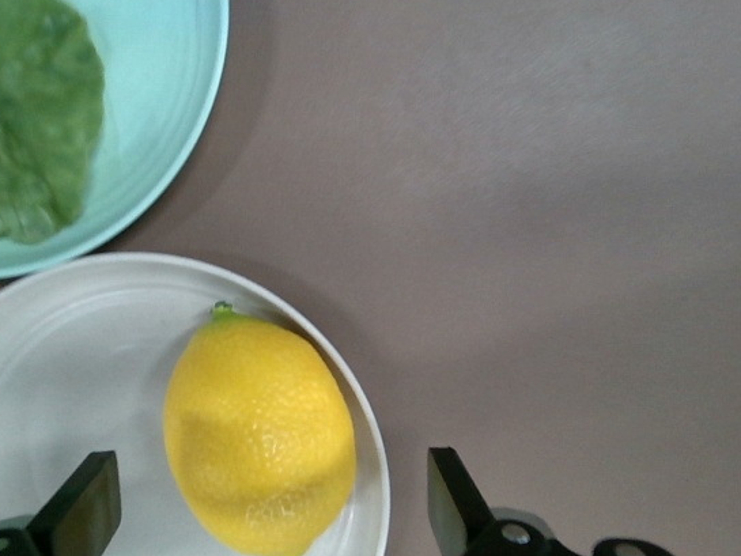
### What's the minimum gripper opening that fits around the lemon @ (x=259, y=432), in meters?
0.070 meters

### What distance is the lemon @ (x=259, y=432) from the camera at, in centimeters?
16.5 centimeters

